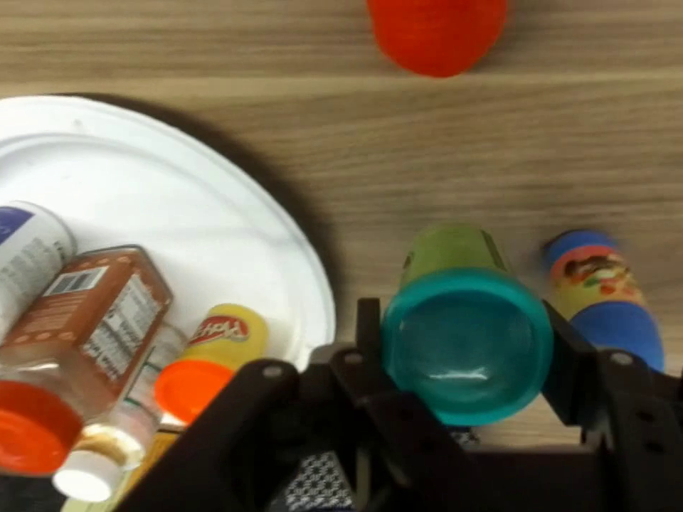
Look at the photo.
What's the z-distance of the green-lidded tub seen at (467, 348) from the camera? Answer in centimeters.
15.4 cm
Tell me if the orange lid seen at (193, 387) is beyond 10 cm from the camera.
yes
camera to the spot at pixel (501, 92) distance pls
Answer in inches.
8.2 in
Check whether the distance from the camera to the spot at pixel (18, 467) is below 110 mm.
no
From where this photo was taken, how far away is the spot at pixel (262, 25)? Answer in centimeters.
20.5 cm
